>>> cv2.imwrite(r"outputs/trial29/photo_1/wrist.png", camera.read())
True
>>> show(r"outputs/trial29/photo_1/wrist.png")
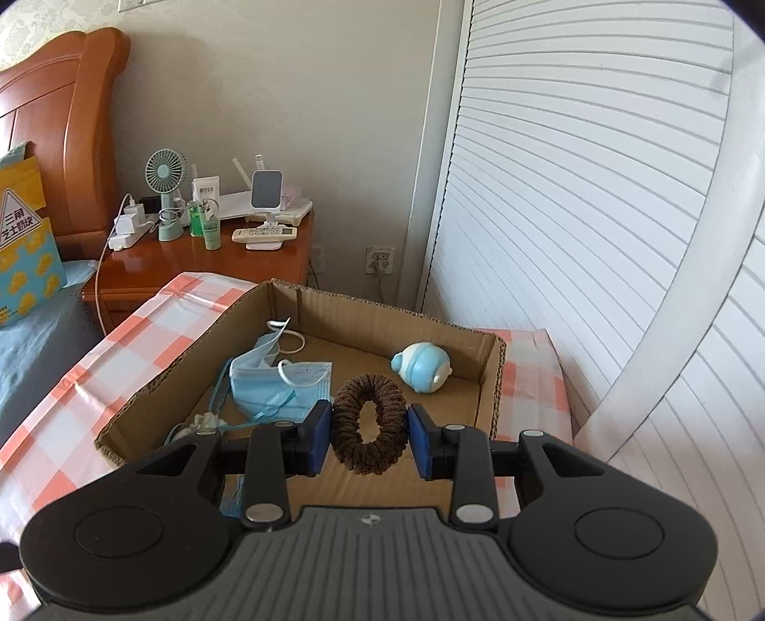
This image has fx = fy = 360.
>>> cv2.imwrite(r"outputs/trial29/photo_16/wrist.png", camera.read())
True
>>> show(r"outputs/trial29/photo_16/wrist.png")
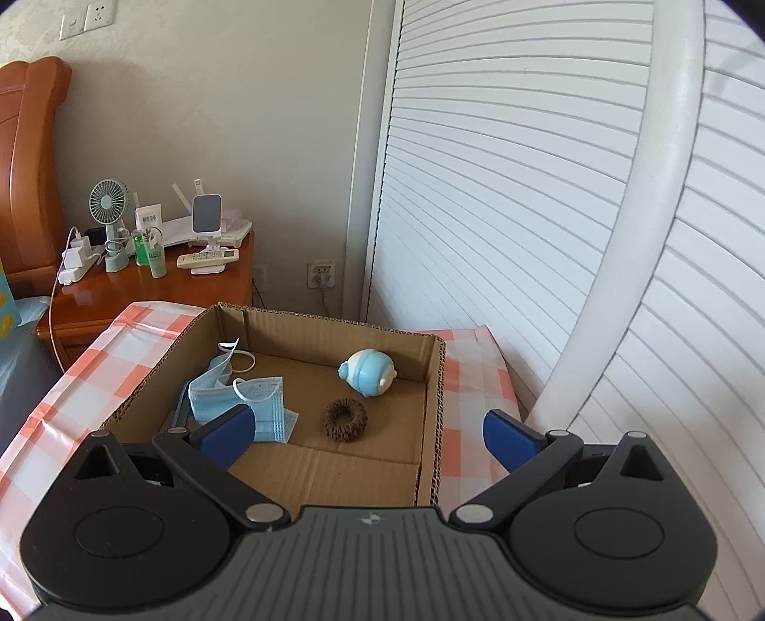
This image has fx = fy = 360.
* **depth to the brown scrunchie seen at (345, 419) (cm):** 32.8
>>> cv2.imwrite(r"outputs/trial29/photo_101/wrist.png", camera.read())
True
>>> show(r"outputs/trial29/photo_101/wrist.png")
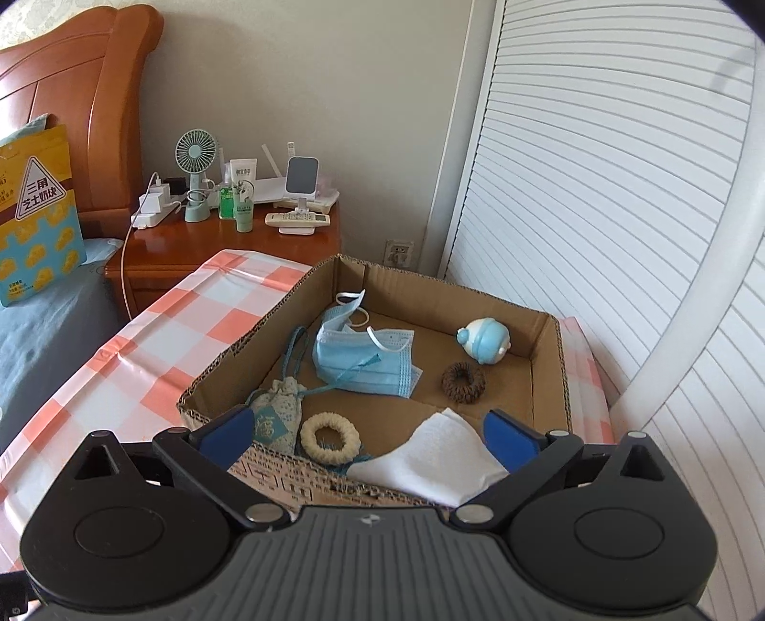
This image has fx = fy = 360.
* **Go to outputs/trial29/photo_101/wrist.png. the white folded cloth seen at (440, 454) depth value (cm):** 23.8
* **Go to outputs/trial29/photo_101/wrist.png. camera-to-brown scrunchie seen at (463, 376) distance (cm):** 33.8
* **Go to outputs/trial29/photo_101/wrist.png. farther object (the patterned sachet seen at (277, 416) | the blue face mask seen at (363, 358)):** blue face mask
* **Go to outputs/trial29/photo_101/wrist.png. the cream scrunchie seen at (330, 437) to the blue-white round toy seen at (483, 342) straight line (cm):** 17.5
